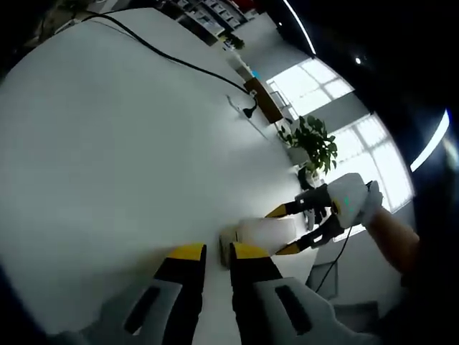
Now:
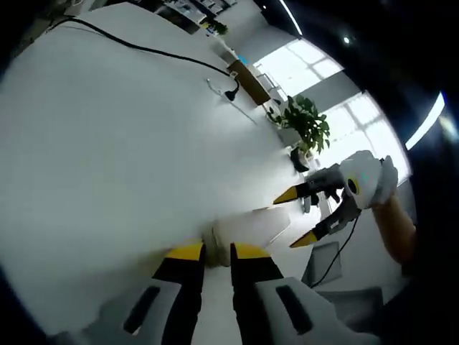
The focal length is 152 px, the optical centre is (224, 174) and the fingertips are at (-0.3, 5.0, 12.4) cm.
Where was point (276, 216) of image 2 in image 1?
[283, 228]
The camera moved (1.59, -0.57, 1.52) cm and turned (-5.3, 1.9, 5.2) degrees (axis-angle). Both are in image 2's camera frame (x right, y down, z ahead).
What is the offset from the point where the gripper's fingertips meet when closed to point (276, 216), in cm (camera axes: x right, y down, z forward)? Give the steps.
In image 1: (283, 228)
Lens distortion: small
With the camera's turn undone = (283, 228) rotated by (5.3, -1.9, -5.2) degrees = (280, 207)
Shift in y = 207 - 216 = -9 px, too small to triangulate
Estimated depth ~ 27.3 cm
Right of the camera ~ 9.9 cm
Down from the camera ~ 8.2 cm
From the fingertips = (right, down, depth) - fingertips = (9.9, 8.2, 27.3) - (-0.3, 5.0, 12.4) = (10.2, 3.2, 14.9) cm
Between the fingers? no
